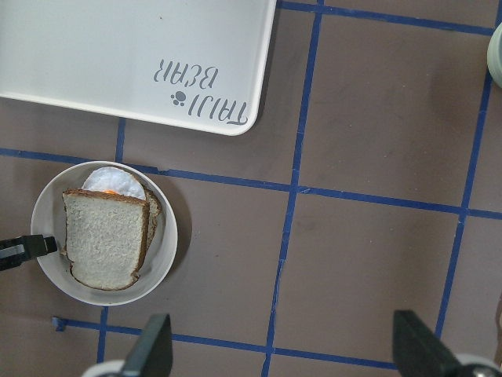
The approach depth from the fingertips to the bread @ <107, 224> is about 0.309 m.
To be in line with the bread @ <107, 224>, the fingertips should slide 0.201 m left.
